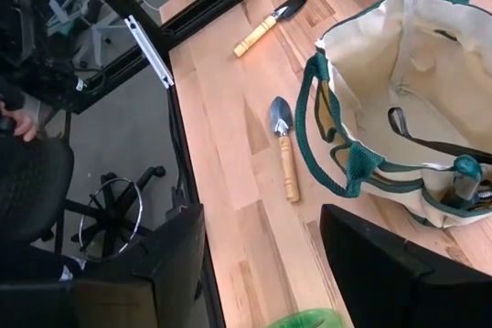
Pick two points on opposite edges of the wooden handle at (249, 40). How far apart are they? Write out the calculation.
Physical size ≈ 9.5 cm
Endpoints: (235, 54), (274, 18)
Size in pixels = √((274 − 235)² + (54 − 18)²) = 53 px
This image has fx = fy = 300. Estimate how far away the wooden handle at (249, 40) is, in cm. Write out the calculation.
Distance from the camera = focal length × physical size / size in pixels = 300 × 9.5 / 53 = 53.8 cm
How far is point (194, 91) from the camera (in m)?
0.571
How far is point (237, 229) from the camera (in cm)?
41.1
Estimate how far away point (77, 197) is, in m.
2.045
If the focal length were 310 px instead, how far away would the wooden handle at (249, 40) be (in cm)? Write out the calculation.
Distance from the camera = focal length × physical size / size in pixels = 310 × 9.5 / 53 = 55.6 cm
